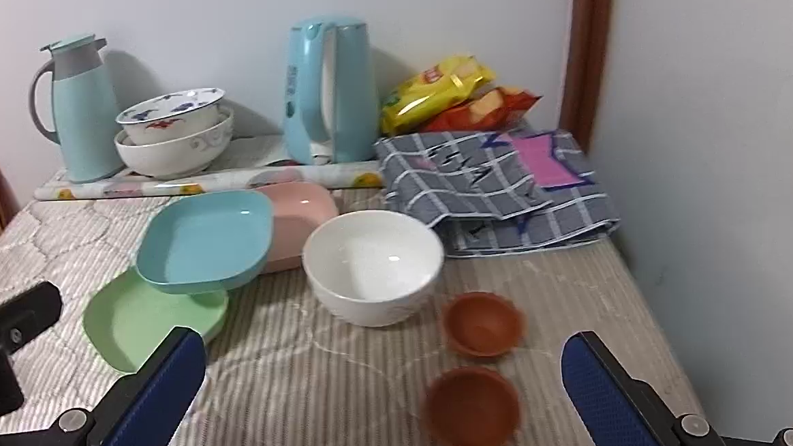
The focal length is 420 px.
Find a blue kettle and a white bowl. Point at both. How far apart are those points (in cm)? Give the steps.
Blue kettle: at (332, 102), depth ~ 53.3 cm
White bowl: at (374, 262), depth ~ 41.0 cm
Offset in the image plane ~ 20.1 cm
Depth offset = 53.3 - 41.0 = 12.3 cm
Straight-line distance = sqrt(offset in the image plane**2 + depth offset**2) = sqrt(20.1**2 + 12.3**2) = 23.6 cm
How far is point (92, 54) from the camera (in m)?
0.520
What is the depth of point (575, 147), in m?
0.523
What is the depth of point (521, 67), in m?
0.681
